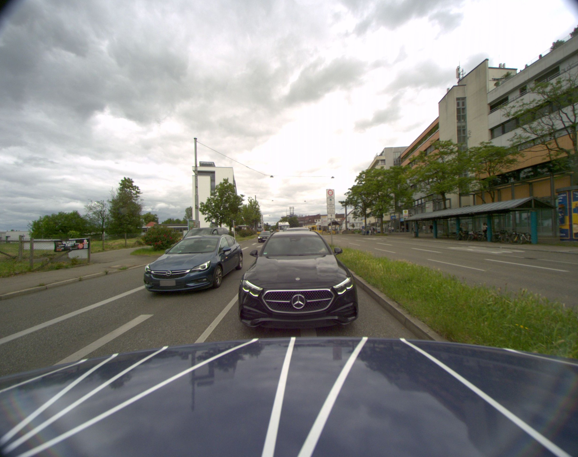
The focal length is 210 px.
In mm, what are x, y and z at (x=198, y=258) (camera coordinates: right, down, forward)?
(-2461, 824, 5859)

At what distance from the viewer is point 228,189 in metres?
28.5

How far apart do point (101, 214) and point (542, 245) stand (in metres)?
65.4

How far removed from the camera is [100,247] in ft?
59.1

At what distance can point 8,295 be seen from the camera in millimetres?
5954

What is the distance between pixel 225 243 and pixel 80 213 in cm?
5195

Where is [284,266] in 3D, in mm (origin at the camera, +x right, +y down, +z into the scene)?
(-78, 692, 3865)

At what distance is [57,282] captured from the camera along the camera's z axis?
7349mm

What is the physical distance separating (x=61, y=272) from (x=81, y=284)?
2909 mm

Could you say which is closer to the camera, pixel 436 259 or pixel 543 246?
pixel 436 259

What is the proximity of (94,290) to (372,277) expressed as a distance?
8267 mm

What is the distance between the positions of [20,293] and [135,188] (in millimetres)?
58424

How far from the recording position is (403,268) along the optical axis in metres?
6.16

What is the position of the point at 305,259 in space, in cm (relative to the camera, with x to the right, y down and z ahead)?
(42, 77, 526)

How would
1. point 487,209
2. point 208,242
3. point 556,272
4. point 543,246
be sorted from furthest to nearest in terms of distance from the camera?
point 487,209 > point 543,246 > point 556,272 > point 208,242

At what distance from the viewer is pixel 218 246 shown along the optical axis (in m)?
6.56

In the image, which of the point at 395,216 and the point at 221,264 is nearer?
the point at 221,264

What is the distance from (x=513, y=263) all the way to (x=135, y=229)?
6024cm

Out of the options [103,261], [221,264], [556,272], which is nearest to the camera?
[221,264]

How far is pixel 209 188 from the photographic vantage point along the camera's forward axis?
75062mm

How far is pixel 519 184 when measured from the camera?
24683 millimetres

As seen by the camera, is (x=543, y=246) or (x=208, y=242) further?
(x=543, y=246)

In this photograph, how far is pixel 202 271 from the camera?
5291 mm
